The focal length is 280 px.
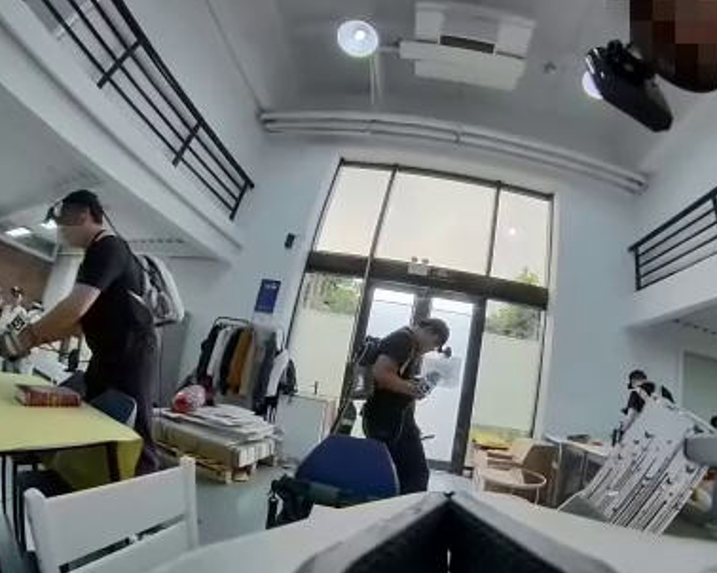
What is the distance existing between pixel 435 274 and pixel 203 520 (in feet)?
11.940

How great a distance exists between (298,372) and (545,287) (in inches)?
145.08

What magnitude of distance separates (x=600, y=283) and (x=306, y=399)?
4.225 m

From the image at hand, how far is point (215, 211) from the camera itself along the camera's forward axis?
378.4cm

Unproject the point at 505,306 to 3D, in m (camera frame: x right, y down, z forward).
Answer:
(2.015, 0.218, 3.627)

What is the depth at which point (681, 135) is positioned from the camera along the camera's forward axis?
2334mm

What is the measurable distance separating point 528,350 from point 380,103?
4.382m

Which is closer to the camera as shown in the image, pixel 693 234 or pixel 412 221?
pixel 693 234

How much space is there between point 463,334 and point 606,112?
4.110m

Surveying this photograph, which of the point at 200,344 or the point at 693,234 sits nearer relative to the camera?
the point at 693,234

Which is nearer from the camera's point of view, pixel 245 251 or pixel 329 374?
pixel 329 374

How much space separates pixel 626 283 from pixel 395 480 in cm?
430.8

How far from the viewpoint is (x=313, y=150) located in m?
4.810

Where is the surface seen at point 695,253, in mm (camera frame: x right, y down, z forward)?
(3892, -714, 1991)

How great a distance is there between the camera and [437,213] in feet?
14.220

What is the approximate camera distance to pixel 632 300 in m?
2.809

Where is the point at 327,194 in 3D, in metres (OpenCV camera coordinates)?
(-0.509, -1.423, 4.651)

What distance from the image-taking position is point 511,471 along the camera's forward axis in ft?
6.851

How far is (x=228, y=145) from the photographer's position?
412.8 cm

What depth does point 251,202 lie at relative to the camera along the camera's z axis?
4.629 m

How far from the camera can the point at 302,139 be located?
4.955 metres
